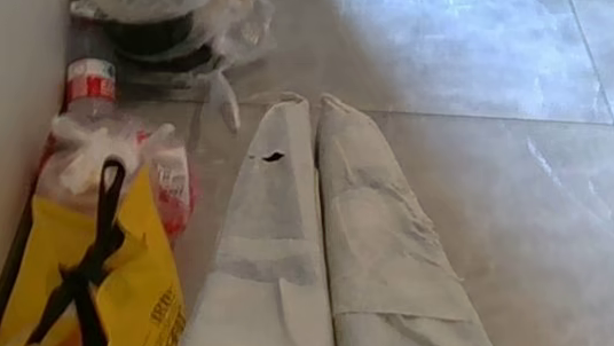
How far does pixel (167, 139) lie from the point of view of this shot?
approximately 85.9 cm

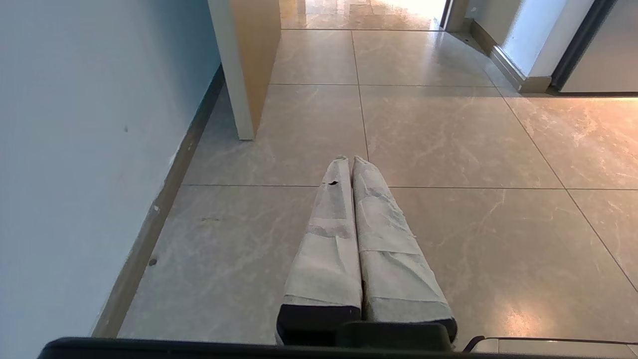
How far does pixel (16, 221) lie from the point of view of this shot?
approximately 49.4 cm

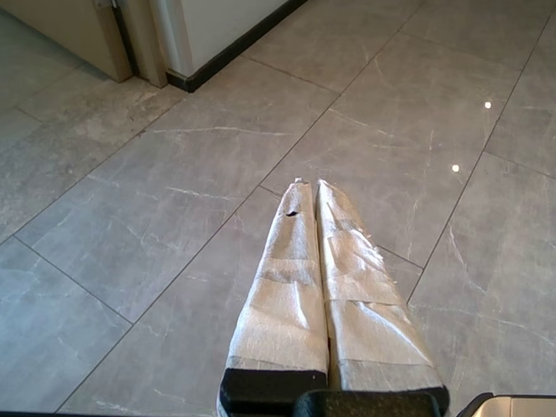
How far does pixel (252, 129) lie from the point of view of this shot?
approximately 112.1 cm

